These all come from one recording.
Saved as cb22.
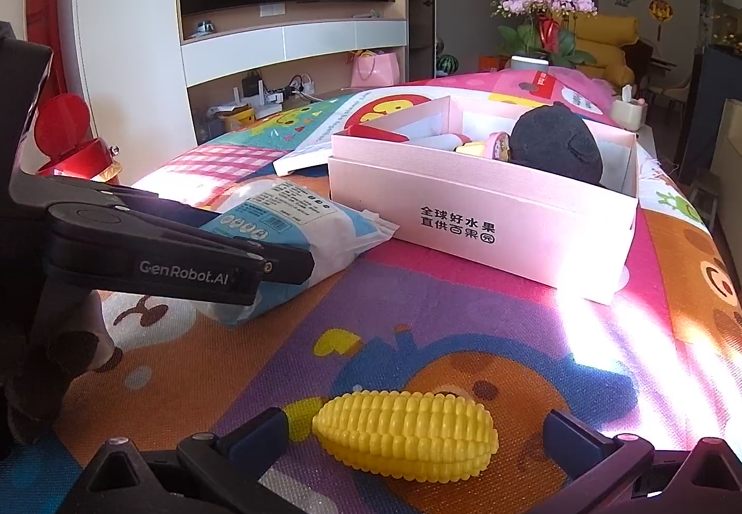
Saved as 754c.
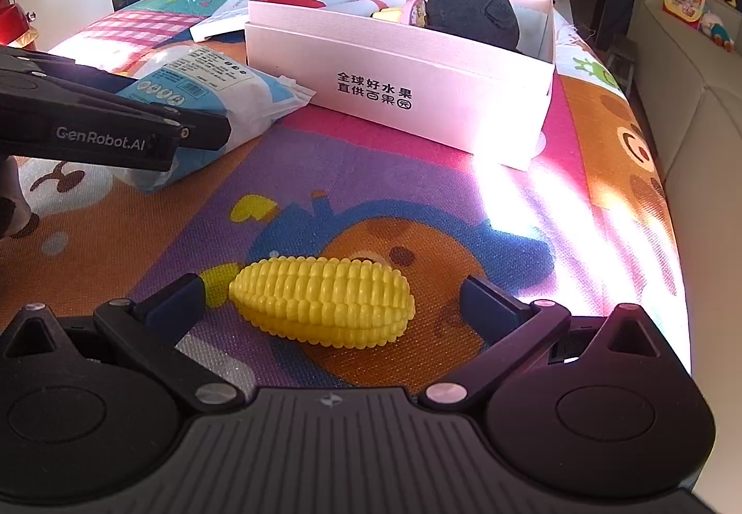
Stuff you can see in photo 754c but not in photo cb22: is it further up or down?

Down

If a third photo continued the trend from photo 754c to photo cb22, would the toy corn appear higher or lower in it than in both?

Lower

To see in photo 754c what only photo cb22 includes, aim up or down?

Up

